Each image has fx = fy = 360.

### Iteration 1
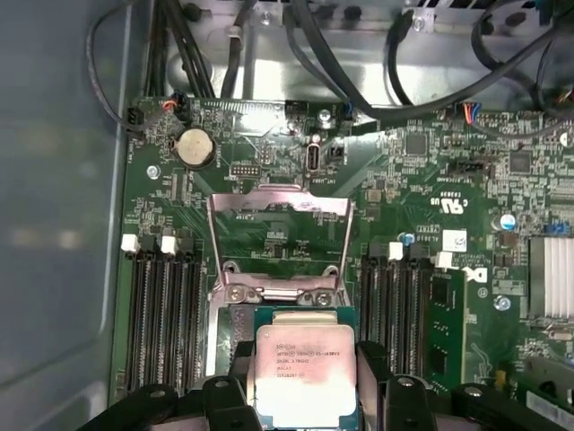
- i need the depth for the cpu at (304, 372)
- 0.154 m

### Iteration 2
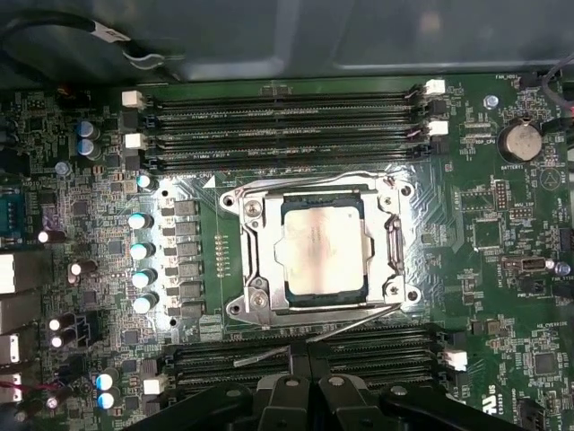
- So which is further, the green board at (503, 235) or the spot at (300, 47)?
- The green board at (503, 235)
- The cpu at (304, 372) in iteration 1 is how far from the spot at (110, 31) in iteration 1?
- 0.193 m
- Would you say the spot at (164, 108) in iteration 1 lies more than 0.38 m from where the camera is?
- No
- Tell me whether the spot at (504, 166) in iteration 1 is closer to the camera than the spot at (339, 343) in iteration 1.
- No
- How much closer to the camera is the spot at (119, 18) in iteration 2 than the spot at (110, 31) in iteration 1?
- 0.047 m
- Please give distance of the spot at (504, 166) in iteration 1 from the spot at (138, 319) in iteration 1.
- 0.219 m
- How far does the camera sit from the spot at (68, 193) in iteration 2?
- 0.179 m
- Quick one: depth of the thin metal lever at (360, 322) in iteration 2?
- 0.187 m
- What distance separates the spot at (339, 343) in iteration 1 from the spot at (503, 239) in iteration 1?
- 0.109 m
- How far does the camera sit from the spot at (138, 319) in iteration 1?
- 0.193 m
